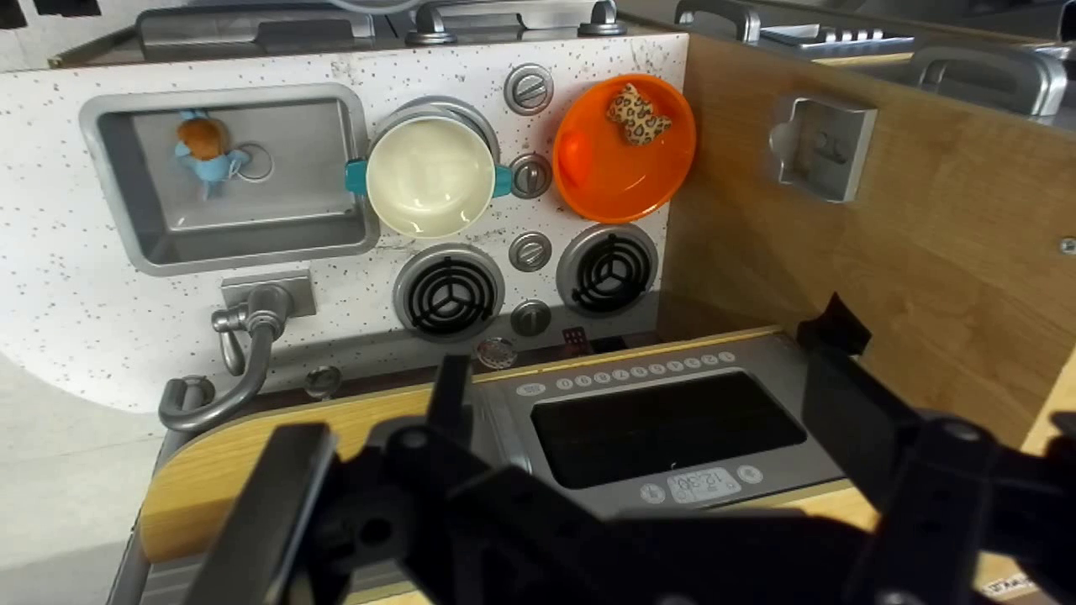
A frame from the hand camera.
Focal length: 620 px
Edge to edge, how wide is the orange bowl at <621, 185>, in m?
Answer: 0.159
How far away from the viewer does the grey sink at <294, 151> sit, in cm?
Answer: 67.8
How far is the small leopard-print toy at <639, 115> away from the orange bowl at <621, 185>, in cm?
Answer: 8.0
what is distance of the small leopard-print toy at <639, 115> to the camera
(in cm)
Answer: 66.6
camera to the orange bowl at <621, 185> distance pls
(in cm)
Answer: 70.7
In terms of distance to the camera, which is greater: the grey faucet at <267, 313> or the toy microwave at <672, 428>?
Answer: grey faucet
